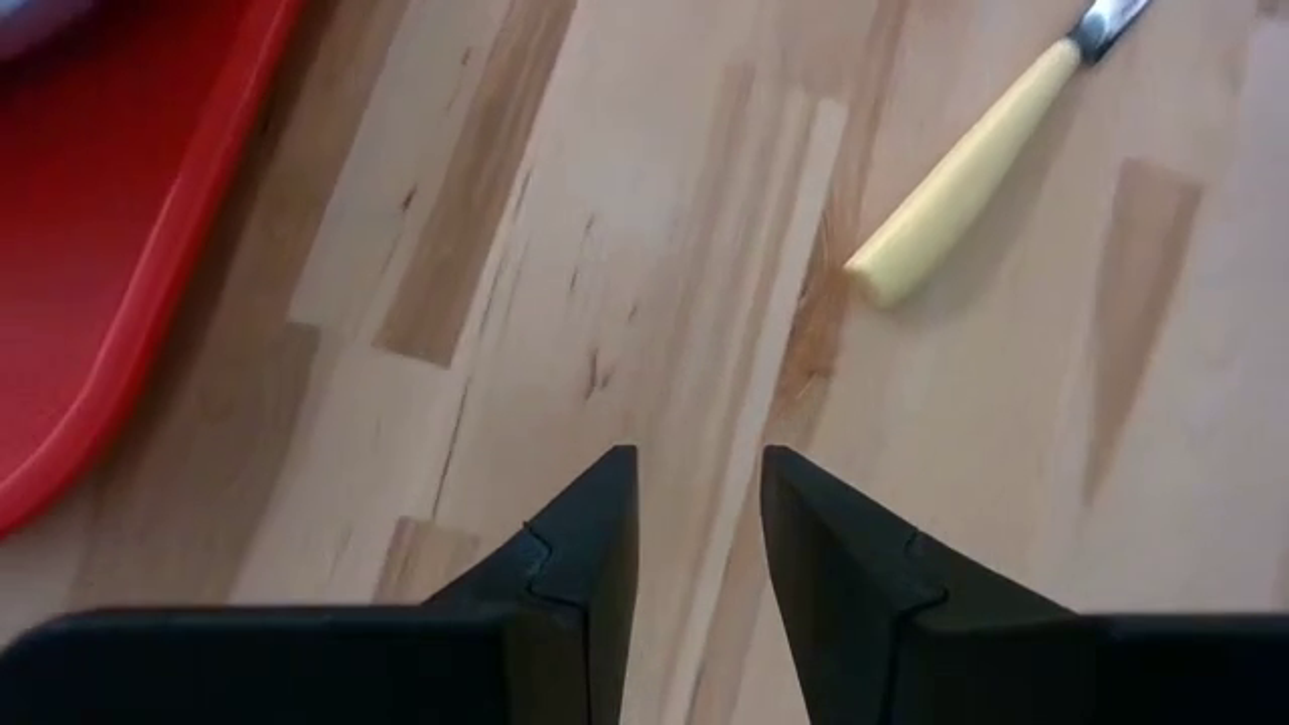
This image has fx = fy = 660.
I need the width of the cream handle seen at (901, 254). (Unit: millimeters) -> 18mm
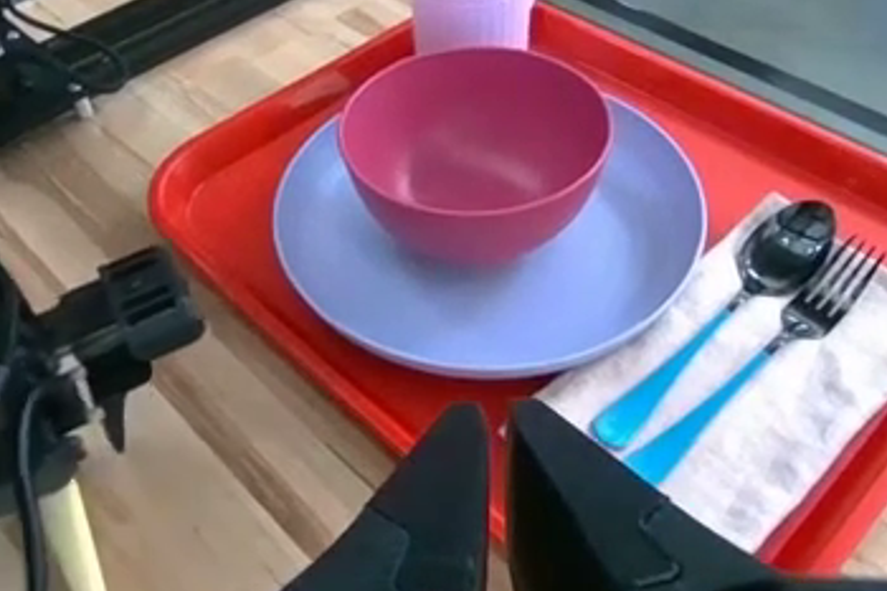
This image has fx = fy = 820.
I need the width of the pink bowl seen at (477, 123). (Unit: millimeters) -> 143mm
